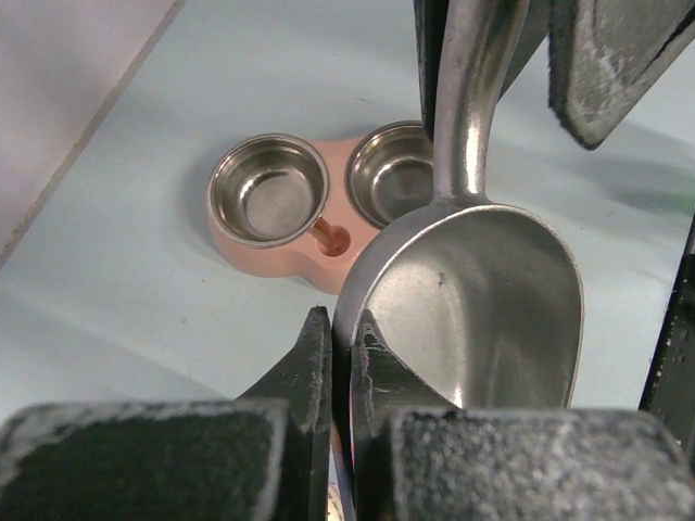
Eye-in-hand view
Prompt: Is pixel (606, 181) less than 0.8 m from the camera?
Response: yep

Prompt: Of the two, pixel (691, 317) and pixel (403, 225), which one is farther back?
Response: pixel (691, 317)

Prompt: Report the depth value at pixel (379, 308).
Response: 0.151 m

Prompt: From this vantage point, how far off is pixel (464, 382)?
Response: 0.169 m

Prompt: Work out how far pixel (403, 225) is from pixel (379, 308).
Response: 0.034 m

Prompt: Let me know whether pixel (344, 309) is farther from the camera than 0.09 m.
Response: yep

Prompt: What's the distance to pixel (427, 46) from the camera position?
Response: 0.130 m

